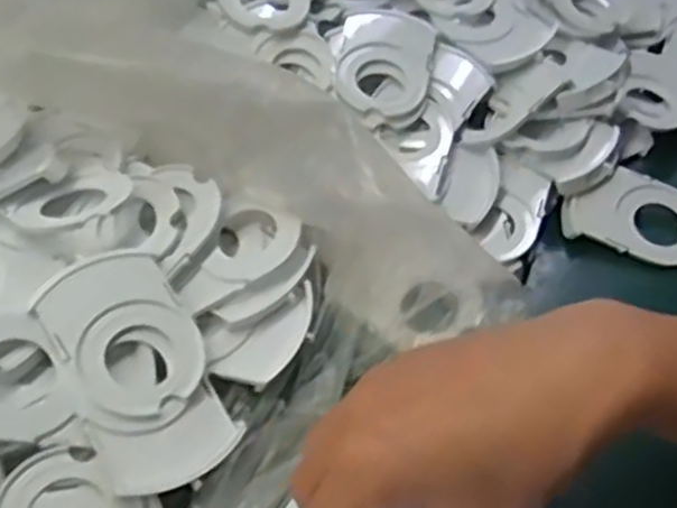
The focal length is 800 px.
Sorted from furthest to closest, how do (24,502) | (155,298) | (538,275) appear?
(538,275) > (155,298) > (24,502)

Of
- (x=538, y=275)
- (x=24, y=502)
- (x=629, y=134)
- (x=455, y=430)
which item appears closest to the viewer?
(x=455, y=430)

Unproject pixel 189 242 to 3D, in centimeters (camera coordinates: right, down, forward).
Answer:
(-7.0, -0.6, 39.6)

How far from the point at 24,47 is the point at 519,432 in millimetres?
274

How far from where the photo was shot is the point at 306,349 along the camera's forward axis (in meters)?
0.383

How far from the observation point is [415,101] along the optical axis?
0.454 meters

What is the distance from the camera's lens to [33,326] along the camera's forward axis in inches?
13.95

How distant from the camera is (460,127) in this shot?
1.488 feet

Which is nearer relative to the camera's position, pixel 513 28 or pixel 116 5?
pixel 116 5

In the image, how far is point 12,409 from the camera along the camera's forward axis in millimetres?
339

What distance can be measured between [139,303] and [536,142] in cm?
22.9

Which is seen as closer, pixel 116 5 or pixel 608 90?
pixel 116 5

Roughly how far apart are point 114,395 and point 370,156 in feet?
0.504

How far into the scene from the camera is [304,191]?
393mm

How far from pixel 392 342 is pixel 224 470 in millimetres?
98

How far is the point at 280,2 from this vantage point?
1.583 ft

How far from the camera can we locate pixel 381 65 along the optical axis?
1.514ft

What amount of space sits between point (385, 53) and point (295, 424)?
0.726 feet

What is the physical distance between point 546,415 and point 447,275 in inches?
5.65

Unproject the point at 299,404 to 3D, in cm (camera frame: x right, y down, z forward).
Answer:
(-1.6, 6.7, 37.2)

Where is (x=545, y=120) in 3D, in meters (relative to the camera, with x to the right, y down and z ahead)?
(0.121, -0.078, 0.454)

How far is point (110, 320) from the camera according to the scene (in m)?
0.365

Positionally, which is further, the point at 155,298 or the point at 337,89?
the point at 337,89
